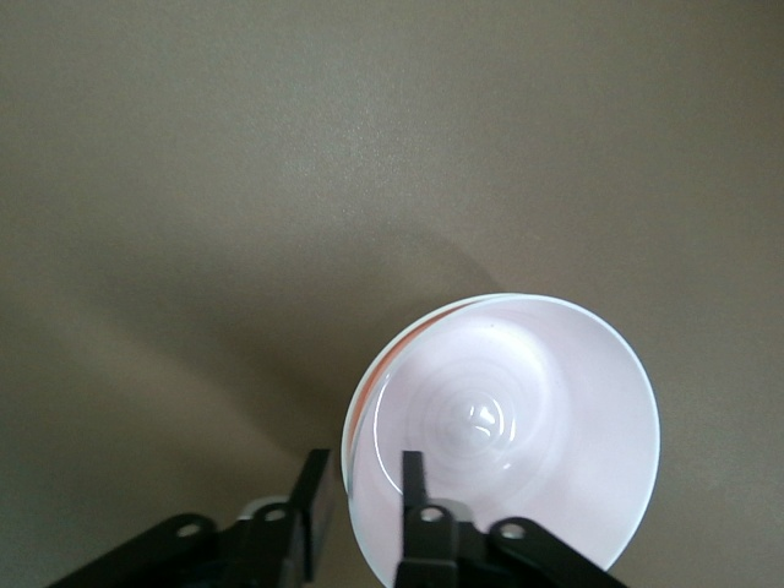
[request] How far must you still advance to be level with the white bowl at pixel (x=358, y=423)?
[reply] About 30 mm.
